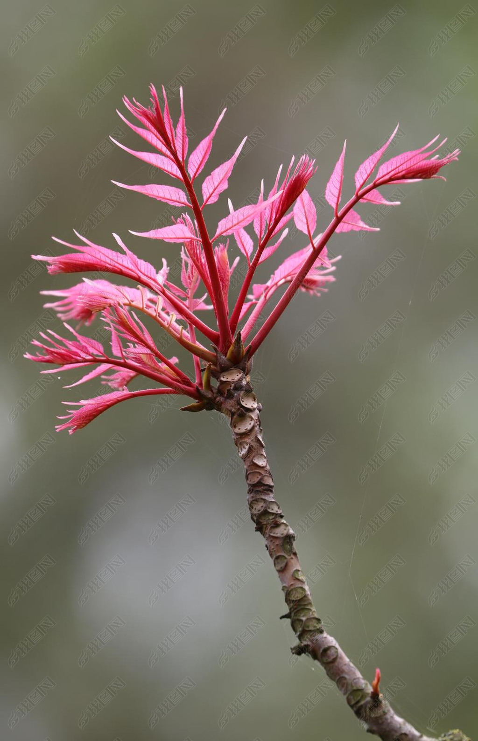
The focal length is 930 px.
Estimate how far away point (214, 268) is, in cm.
38.0
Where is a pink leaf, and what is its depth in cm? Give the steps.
Position in the image: (101, 262)
Opposite edges: (32, 255), (155, 270)
Size in pixels = √((155 − 32)² + (270 − 255)²) = 124 px
Actual size ≈ 5.0 cm
Distance = focal length × actual size ÷ size in pixels = 930 × 5.0 ÷ 124 = 37.5 cm
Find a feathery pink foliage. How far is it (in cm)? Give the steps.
Position in the image: (203, 263)
Opposite edges: (46, 370), (434, 138)
Size in pixels = √((434 − 46)² + (370 − 138)²) = 452 px
Actual size ≈ 18.8 cm
Distance = focal length × actual size ÷ size in pixels = 930 × 18.8 ÷ 452 = 38.7 cm
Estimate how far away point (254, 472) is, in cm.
37.4
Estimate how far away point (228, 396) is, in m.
0.386
